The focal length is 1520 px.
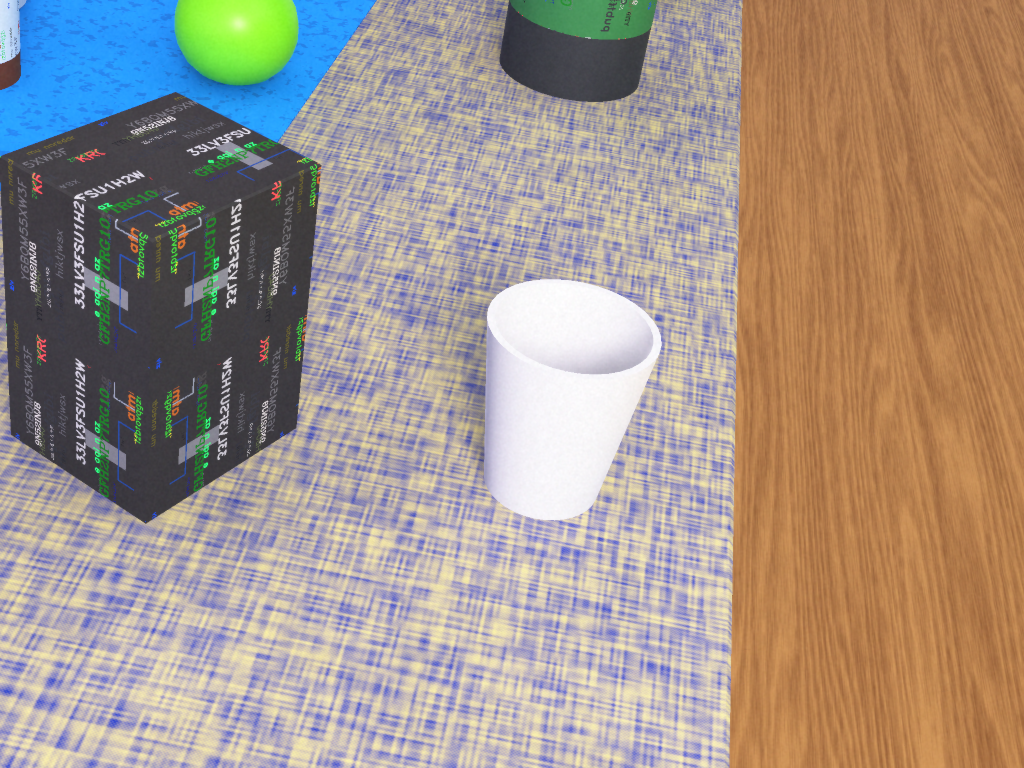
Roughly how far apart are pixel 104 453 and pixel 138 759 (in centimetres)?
12.5

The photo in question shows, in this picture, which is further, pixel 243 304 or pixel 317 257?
pixel 317 257

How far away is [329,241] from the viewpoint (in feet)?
2.40

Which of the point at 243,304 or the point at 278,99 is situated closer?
the point at 243,304

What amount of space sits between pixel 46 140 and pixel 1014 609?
5.334 ft

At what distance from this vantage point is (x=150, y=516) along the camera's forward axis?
0.55 metres

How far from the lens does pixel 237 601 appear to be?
0.53 meters

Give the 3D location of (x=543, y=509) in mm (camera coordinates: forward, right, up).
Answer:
(584, 12, -48)

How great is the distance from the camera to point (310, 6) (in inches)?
37.61

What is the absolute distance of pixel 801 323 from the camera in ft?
7.80

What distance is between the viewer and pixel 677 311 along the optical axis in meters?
0.73

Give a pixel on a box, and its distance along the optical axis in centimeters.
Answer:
(156, 297), 49.5 centimeters

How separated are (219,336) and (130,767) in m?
0.15

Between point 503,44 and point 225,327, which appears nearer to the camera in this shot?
point 225,327

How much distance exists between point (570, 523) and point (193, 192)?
19.3cm

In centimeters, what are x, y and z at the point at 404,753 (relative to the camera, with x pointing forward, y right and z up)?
(48.3, -3.4, -11.8)

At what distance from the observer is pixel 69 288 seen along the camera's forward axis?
20.35 inches

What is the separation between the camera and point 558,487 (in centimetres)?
57.5
